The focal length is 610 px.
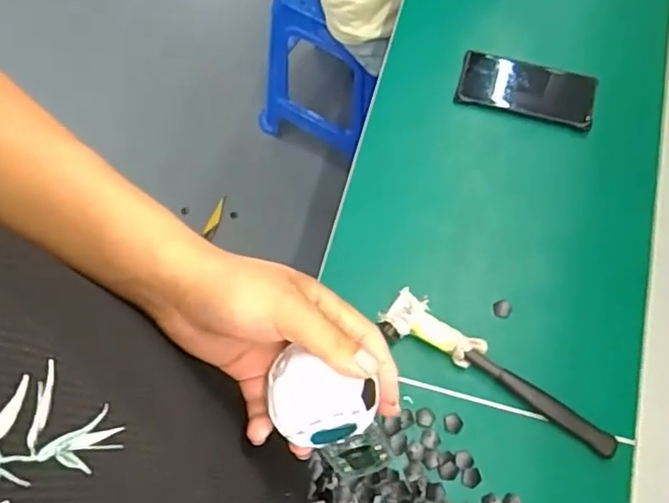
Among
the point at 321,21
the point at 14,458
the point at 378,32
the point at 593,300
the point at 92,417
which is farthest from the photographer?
the point at 321,21

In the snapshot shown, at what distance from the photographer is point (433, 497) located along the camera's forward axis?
57.6 cm

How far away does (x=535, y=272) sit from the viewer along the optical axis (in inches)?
26.88

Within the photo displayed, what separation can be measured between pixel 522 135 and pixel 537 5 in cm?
20.1

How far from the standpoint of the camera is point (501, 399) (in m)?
0.618

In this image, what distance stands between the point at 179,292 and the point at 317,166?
1.167 m

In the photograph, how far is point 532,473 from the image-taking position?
58.7cm

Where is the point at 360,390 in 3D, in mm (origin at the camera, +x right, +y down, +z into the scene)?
(14, 76, 337)

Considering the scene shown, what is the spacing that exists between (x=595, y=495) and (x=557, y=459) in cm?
4.5

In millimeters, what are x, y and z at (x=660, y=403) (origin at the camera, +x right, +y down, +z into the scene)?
(328, 152, 618)

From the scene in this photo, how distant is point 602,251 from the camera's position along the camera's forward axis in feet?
2.213

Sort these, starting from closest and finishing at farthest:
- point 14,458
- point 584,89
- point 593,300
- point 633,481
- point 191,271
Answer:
point 14,458 < point 191,271 < point 633,481 < point 593,300 < point 584,89

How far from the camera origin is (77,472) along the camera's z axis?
0.210 meters

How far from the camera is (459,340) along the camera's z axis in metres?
0.619

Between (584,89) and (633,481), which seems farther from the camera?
(584,89)

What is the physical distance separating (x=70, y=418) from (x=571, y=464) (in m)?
0.515

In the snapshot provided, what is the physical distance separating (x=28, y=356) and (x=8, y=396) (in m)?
0.014

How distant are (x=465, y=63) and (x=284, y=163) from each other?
31.72 inches

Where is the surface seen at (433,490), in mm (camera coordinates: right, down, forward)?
(93, 225, 579)

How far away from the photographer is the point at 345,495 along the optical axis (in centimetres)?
58.0

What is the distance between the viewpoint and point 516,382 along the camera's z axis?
608 mm

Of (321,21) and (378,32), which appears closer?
(378,32)

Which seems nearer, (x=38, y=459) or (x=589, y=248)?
(x=38, y=459)
